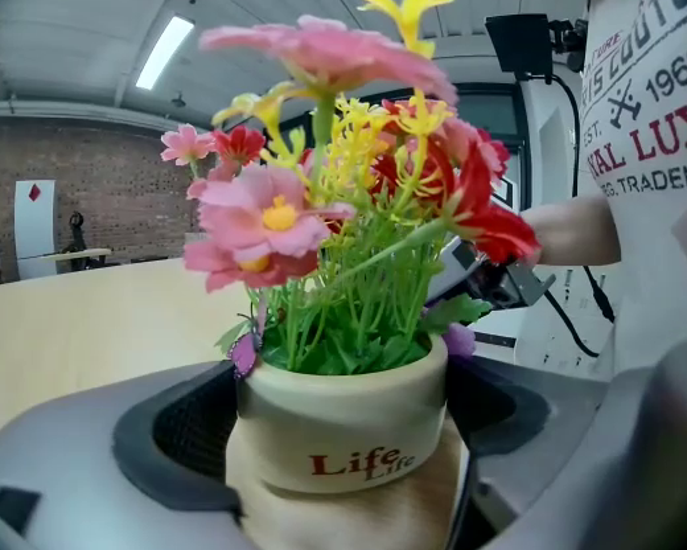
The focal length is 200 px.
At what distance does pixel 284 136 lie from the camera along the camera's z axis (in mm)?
2779

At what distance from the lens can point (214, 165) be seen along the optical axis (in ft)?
10.153

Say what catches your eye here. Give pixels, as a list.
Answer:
- cream flower pot (340, 426)

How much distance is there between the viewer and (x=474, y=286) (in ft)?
0.581

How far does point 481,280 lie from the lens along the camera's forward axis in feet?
0.575

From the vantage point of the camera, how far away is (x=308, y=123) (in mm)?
2413

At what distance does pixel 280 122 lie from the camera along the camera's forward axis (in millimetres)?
2627
